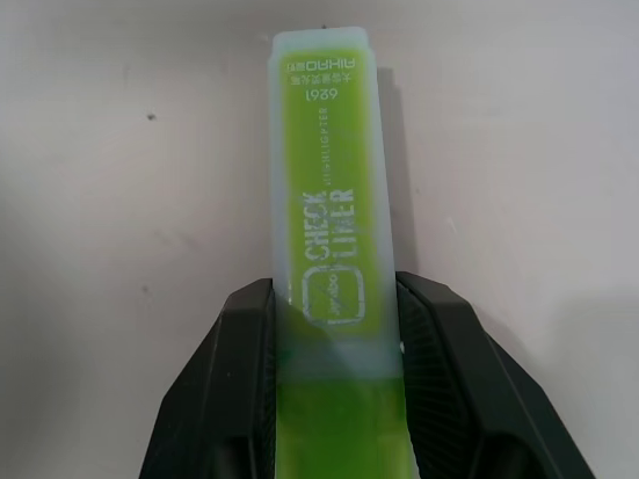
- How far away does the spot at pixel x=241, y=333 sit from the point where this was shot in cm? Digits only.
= 7.0
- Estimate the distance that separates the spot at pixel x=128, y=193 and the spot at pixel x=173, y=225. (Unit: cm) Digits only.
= 1.5
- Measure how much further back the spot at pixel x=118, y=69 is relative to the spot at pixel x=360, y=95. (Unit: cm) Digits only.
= 2.4
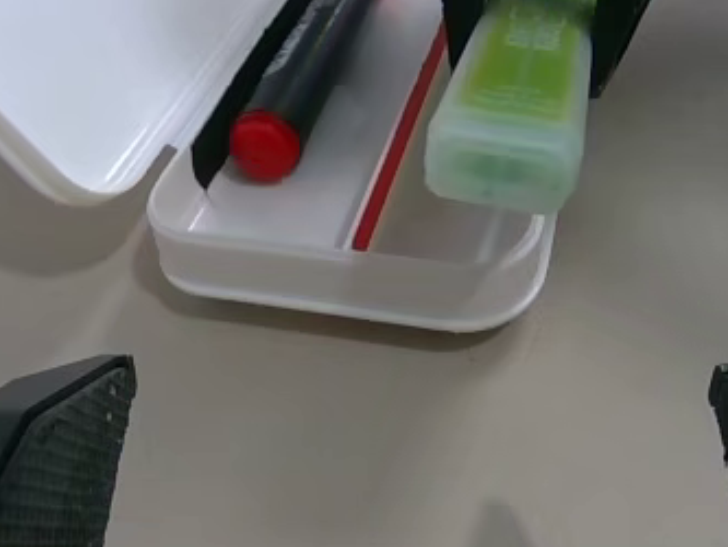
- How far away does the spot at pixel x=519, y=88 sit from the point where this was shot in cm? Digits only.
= 15.7
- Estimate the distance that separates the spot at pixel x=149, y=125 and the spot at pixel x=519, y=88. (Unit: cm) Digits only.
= 9.8
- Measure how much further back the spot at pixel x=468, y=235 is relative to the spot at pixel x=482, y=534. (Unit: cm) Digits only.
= 5.4
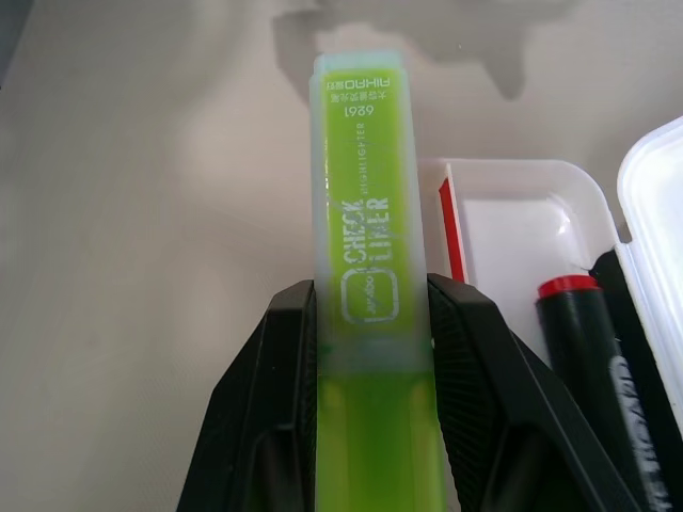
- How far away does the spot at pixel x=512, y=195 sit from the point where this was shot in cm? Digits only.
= 15.7
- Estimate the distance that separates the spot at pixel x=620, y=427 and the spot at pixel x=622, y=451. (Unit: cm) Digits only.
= 0.6
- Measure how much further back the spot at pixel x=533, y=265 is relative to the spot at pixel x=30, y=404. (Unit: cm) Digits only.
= 2.4
